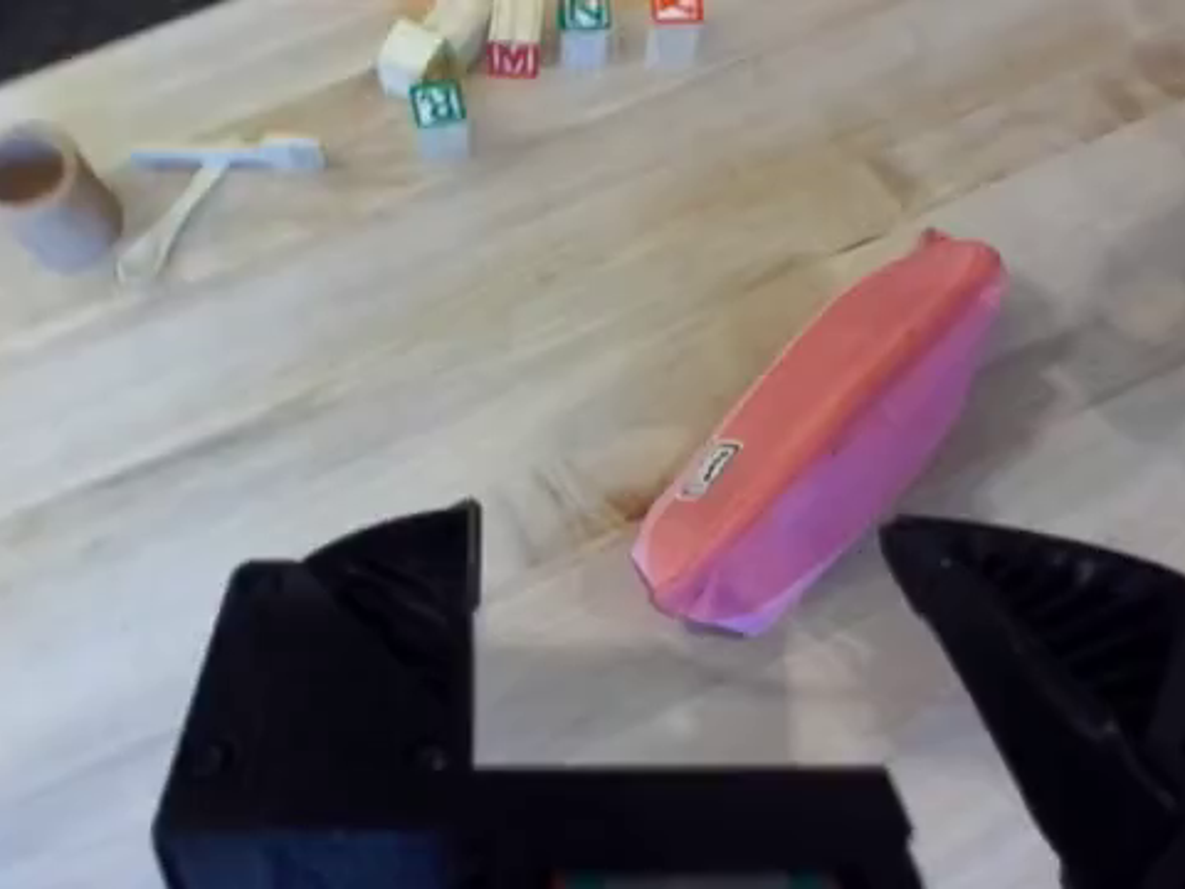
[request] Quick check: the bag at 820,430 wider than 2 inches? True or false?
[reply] True.
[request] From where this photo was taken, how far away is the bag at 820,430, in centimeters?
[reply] It's 39.0 centimeters away.
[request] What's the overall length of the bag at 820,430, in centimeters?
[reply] Best guess, 22.4 centimeters.
